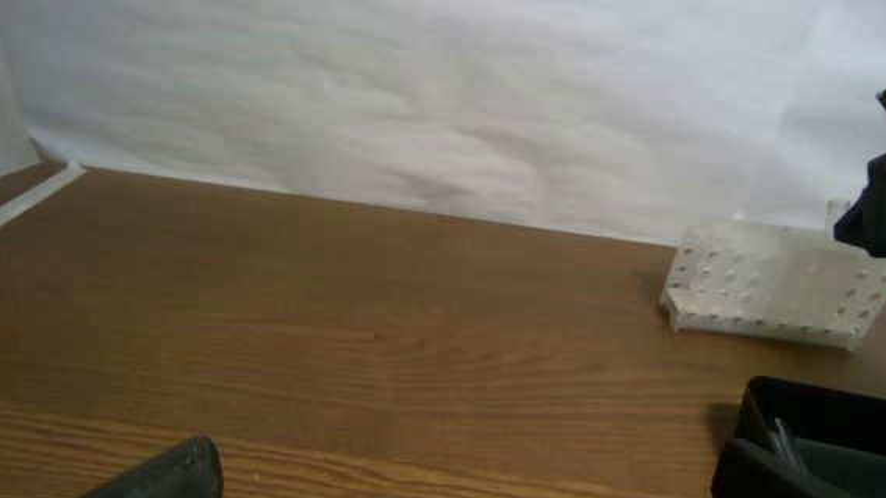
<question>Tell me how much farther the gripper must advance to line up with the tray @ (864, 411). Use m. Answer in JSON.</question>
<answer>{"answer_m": 0.217}</answer>
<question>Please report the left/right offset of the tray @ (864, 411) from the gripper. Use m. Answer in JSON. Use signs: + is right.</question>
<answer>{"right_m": 0.263}</answer>
